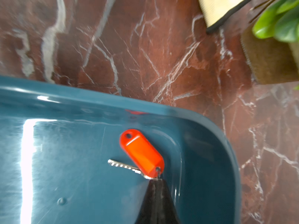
the surface at (162, 181) depth (from camera) (centimetres): 8.8
lens-to-red-orange tag located at (141, 152) distance (centimetres): 11.8
the surface at (247, 11) depth (from camera) (centimetres): 17.4
more distant: the surface at (135, 66) or the surface at (235, 119): surface at (235, 119)
depth of the surface at (92, 48) (centimetres): 12.5
the surface at (162, 66) camera distance (centimetres): 14.1
